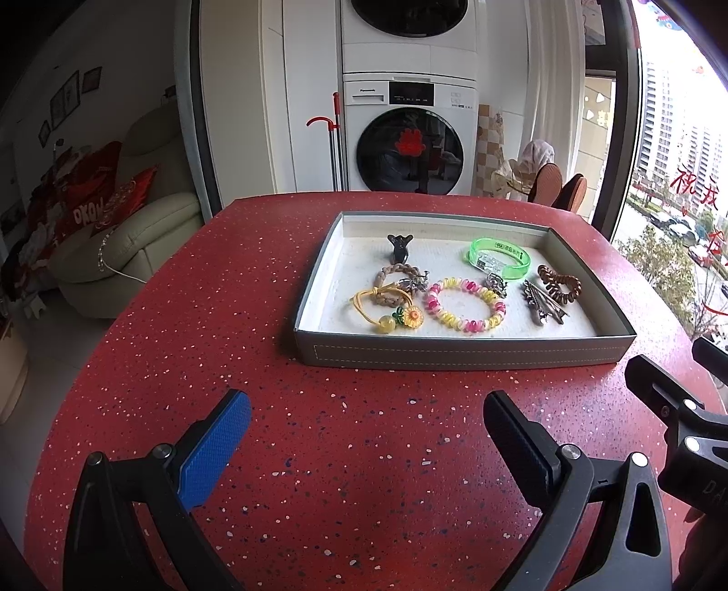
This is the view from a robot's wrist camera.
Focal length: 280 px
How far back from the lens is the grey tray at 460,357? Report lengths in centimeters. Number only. 18.3
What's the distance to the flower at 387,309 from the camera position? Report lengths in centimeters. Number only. 24.5
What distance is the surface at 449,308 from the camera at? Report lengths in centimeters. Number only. 24.3
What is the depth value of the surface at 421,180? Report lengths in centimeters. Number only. 120.9
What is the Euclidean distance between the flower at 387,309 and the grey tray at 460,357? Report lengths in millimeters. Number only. 84
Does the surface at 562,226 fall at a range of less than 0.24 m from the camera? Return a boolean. false
